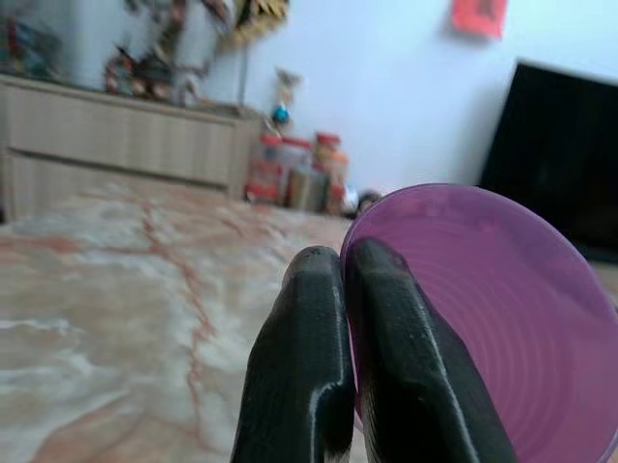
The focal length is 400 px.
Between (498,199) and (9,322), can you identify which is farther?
(9,322)

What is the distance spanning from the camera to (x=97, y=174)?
999 mm

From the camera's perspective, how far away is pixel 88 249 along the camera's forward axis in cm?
51.9

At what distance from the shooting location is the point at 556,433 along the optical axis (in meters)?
0.098

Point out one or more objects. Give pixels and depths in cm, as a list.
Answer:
- cup [492,319]: 12.3 cm

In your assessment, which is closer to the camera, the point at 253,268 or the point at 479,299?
the point at 479,299

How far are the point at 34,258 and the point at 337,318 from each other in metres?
0.530

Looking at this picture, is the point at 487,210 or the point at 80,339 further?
the point at 80,339

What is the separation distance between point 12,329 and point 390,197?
383 millimetres

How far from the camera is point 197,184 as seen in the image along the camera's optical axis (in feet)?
3.296

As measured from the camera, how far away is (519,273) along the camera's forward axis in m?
0.119

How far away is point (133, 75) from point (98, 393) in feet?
3.017

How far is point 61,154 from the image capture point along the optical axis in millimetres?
980

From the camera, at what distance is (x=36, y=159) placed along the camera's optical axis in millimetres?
986

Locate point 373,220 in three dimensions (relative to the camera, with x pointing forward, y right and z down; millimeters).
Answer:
(111, 17, -4)

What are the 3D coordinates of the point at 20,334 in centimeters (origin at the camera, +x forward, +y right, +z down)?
(34.1, -25.5, 8.8)

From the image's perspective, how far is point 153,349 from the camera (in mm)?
355
